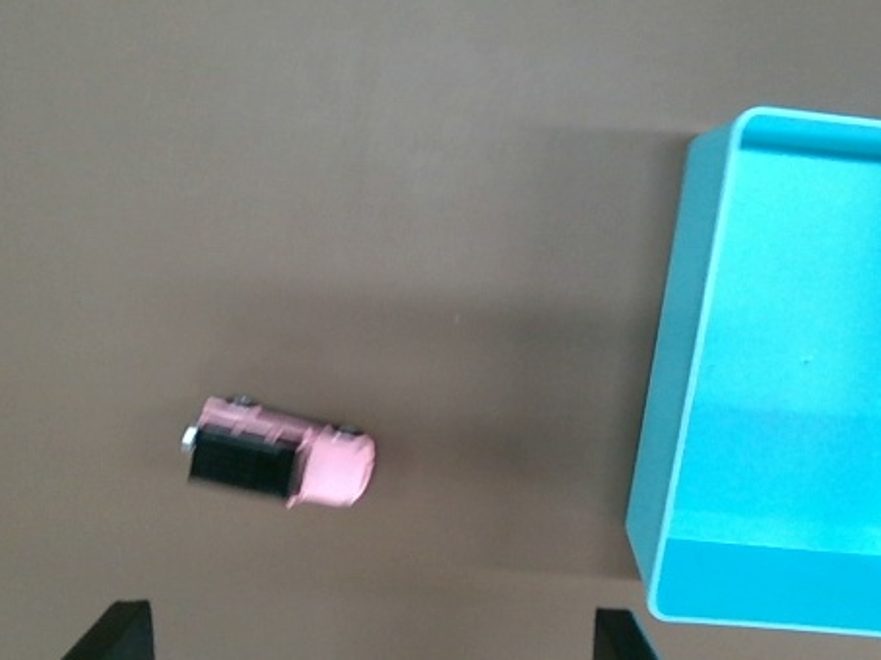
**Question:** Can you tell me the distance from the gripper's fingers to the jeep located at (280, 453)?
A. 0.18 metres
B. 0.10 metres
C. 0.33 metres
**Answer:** C

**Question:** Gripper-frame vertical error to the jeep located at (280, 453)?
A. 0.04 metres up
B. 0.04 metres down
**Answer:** B

